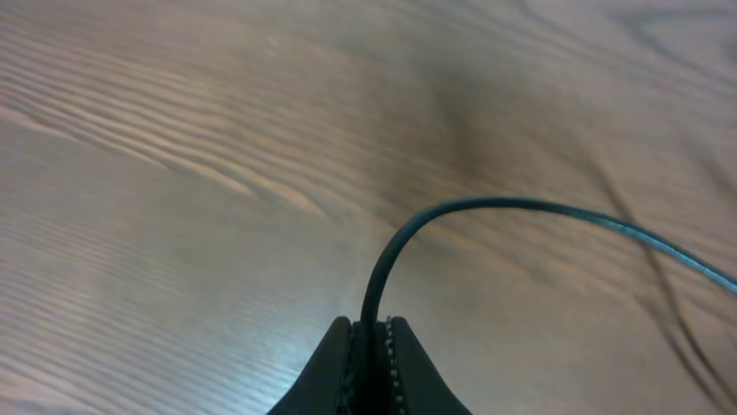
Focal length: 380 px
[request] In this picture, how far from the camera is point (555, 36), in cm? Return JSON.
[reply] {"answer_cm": 32.7}
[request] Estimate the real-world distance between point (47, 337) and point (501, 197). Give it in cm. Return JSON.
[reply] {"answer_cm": 35.5}
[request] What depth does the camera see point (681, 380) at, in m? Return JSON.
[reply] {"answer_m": 0.267}
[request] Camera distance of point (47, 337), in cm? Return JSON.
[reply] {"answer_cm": 27.0}
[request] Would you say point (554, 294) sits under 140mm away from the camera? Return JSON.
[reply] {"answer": false}
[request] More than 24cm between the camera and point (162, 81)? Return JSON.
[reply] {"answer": true}
